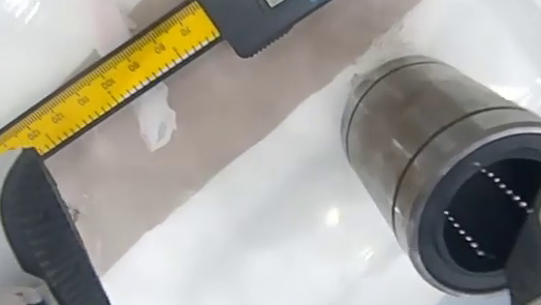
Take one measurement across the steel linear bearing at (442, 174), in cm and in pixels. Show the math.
Actual span ≈ 4.4 cm
Edge pixels: (390, 227), (514, 104)
Span in the image = √((514 - 390)² + (227 - 104)²) = 175 px
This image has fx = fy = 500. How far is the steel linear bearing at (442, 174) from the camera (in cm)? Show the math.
Depth = focal length × actual span / span in the image = 500 × 4.4 / 175 = 12.6 cm
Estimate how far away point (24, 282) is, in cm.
9.3
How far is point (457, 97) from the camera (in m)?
0.13
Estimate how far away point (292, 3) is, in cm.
14.6
